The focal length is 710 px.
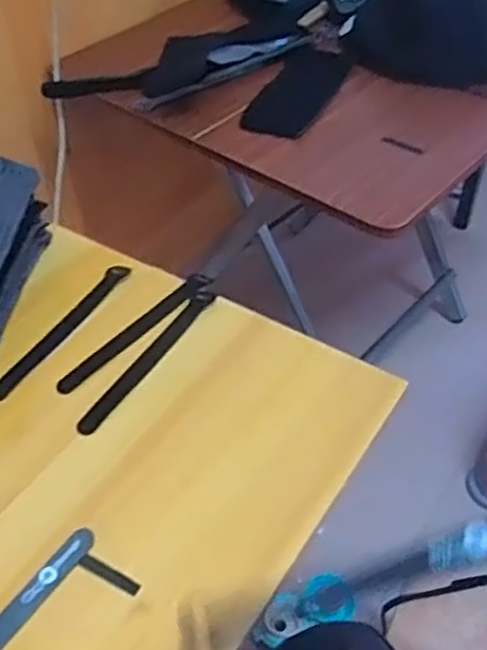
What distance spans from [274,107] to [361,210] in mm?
223

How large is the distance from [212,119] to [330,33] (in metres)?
0.262

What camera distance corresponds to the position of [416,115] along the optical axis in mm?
886

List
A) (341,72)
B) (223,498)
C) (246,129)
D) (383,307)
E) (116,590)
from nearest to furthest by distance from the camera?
(116,590), (223,498), (246,129), (341,72), (383,307)

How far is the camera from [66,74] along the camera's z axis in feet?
3.152

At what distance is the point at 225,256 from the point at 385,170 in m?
0.322

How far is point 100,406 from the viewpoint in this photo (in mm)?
617

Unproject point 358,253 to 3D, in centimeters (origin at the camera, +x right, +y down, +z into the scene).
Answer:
(24.0, -14.8, 147.8)

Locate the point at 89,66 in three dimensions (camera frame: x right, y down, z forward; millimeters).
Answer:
(-207, -347, 990)

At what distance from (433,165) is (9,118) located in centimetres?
55.3

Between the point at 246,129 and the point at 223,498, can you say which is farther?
the point at 246,129

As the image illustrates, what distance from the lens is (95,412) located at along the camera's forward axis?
0.613m

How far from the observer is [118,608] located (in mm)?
493

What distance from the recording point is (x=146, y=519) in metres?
0.544

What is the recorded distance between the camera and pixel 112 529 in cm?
53.6

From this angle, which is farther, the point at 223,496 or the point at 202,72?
the point at 202,72

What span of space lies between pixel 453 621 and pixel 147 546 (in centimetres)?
38.8

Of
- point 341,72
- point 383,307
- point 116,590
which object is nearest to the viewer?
point 116,590

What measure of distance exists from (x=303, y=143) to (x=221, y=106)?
0.417 feet

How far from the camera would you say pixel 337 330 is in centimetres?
160.4

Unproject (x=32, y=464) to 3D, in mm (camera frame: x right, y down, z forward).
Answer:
(-172, 114, 578)

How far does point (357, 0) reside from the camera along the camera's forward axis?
1.048 meters

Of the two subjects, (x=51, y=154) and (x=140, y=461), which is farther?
(x=51, y=154)
